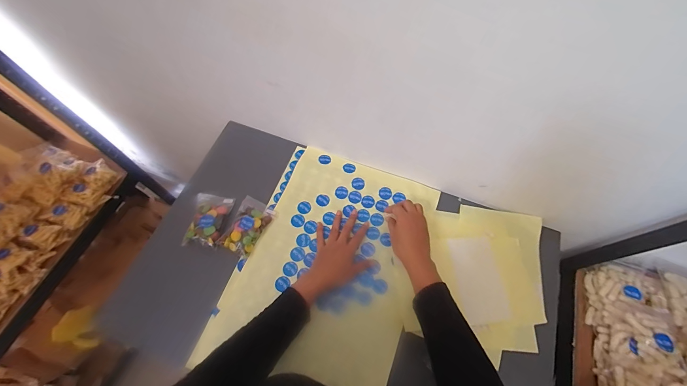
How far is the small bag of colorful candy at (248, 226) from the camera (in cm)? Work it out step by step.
Endpoints: (262, 203), (231, 251)
Actual span ≈ 11.7 cm
Apparent span = √((262 - 231)² + (251 - 203)²) = 57 px
Focal length ≈ 300 px
Depth = focal length × actual span / apparent span = 300 × 11.7 / 57 = 61.6 cm
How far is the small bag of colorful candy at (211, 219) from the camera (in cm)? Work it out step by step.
Endpoints: (217, 195), (201, 244)
Actual span ≈ 10.7 cm
Apparent span = √((217 - 201)² + (244 - 195)²) = 52 px
Depth = focal length × actual span / apparent span = 300 × 10.7 / 52 = 61.7 cm
